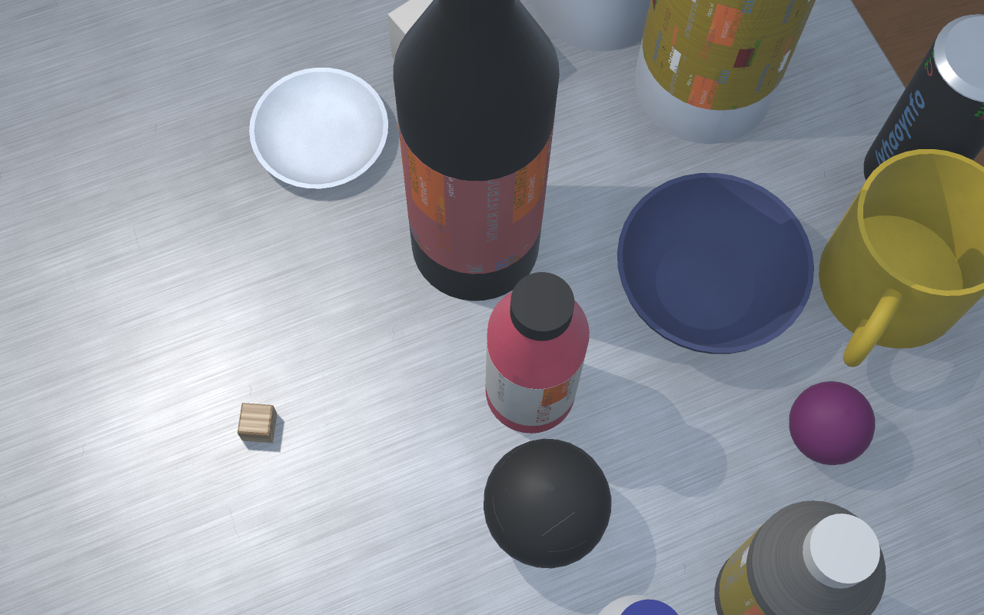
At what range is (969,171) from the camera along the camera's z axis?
2.237 feet

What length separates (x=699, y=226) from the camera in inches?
29.12

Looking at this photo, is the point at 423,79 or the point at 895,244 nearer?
the point at 423,79

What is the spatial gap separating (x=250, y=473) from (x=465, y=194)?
0.208m

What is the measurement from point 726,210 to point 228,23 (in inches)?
13.24

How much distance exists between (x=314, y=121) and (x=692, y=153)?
233 mm

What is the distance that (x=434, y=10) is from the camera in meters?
0.526

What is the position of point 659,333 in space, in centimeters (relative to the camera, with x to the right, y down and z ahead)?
(9.2, 1.4, 68.4)

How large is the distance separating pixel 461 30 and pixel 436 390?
25.2 cm

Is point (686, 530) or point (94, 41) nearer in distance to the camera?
point (686, 530)

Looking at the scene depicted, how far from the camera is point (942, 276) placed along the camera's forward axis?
2.410 feet

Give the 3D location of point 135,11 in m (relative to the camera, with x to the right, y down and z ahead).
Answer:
(-0.228, -0.190, 0.800)

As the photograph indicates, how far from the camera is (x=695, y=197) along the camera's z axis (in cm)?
73.1

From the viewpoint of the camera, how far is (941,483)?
0.692 meters

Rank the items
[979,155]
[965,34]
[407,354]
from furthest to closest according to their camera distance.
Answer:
[979,155]
[407,354]
[965,34]

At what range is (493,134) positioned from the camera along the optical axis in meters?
0.554

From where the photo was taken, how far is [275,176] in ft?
2.426

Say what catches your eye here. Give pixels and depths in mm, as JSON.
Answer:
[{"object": "bottle", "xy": [804, 566], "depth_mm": 550}, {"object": "bowl", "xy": [318, 127], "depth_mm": 765}]
